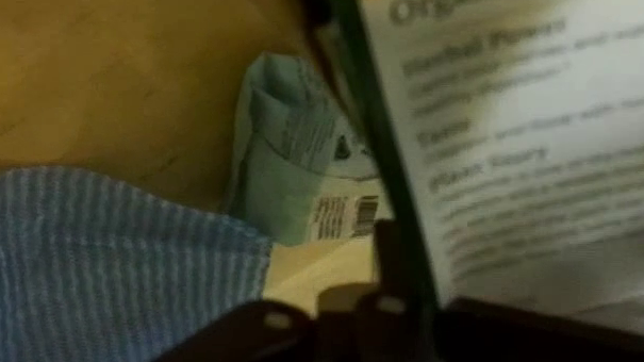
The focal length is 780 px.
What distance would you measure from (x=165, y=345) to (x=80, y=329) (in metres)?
0.041

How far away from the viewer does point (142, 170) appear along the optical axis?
31.9 cm

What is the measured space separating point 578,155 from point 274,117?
0.179 meters

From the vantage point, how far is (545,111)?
115 millimetres

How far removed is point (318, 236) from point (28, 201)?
0.383ft

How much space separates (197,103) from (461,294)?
198 mm

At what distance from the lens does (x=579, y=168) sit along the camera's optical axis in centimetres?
12.0

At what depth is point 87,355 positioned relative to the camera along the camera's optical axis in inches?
13.32

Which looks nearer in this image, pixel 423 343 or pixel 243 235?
pixel 423 343

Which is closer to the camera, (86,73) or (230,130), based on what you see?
(86,73)

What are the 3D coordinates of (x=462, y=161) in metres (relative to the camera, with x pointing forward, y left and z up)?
(0.118, -0.020, 0.003)

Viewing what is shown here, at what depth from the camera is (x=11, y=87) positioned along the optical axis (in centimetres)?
26.9

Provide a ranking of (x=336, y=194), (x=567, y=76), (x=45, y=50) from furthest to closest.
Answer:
(x=336, y=194), (x=45, y=50), (x=567, y=76)

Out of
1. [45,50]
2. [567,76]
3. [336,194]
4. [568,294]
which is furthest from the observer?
[336,194]

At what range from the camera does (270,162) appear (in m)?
0.297

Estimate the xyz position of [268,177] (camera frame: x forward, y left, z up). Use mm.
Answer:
(300, 21, 1)

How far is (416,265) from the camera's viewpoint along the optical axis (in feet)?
0.419

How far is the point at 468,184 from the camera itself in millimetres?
120

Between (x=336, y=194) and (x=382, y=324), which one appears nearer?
(x=382, y=324)

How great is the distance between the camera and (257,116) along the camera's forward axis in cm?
28.9

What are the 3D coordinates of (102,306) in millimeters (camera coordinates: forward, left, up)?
(334, 96, -55)

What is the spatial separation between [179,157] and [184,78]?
0.039 metres

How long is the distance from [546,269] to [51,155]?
8.62 inches
